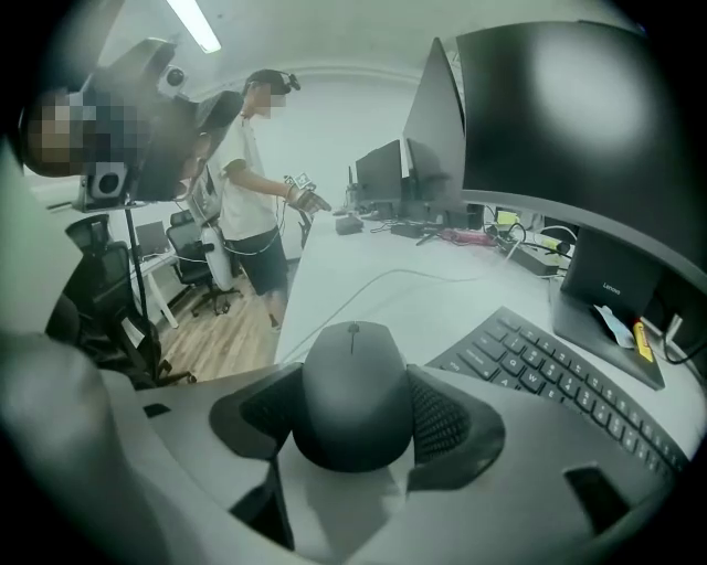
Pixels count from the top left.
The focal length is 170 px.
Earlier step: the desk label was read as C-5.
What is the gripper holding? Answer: It has a dark computer mouse between its jaws.
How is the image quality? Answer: Hazy, with fisheye distortion and dark corners.
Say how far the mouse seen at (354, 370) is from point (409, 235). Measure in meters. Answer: 0.525 metres
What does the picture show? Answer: A fisheye view of an office with a gripper at a white desk holding monitors and a keyboard, and people standing nearby.
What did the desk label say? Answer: The desk label said C-5.
